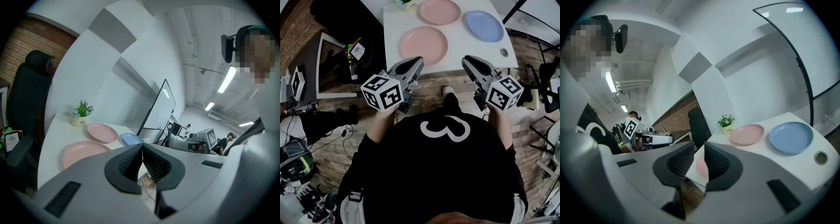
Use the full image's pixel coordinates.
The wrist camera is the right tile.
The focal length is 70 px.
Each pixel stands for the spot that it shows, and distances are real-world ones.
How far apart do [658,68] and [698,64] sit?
1.871 metres

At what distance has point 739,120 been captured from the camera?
609 millimetres

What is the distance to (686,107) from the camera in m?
1.418

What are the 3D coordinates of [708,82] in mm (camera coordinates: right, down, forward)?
(107, -333, 742)

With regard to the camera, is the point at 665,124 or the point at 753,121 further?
the point at 665,124

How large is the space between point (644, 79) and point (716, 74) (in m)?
3.226

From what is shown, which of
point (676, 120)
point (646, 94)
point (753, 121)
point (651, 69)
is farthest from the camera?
point (646, 94)

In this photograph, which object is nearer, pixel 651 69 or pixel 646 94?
pixel 651 69

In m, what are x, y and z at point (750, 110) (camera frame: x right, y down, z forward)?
(0.599, 0.002, 0.674)

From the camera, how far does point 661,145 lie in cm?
19.4

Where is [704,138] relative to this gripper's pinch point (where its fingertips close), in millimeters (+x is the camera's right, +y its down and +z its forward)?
(75, 349, 796)

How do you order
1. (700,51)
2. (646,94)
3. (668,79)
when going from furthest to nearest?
(646,94) > (668,79) > (700,51)

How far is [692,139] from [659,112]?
185.9cm

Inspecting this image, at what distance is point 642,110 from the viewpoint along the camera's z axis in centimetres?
451.2

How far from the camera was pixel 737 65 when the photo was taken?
25.36 inches

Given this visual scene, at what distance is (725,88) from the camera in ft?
2.093

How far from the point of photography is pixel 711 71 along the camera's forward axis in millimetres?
679

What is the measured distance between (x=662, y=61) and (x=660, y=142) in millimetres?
2196

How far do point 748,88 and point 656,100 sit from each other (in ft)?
8.700

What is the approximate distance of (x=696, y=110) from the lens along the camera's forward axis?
100.8 centimetres

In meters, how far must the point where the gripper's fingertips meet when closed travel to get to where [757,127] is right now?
0.545

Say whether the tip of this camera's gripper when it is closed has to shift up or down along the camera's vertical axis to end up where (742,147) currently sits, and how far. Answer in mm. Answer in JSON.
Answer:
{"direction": "down", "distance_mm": 184}

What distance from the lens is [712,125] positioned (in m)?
0.839

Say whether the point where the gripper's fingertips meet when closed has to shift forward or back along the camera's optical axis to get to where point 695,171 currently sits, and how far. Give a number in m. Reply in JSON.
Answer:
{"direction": "forward", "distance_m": 0.209}

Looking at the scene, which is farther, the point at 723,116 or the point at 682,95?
the point at 682,95

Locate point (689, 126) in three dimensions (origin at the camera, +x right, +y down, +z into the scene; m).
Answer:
(-0.238, 0.385, 1.521)

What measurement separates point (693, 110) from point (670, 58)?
1.314 meters
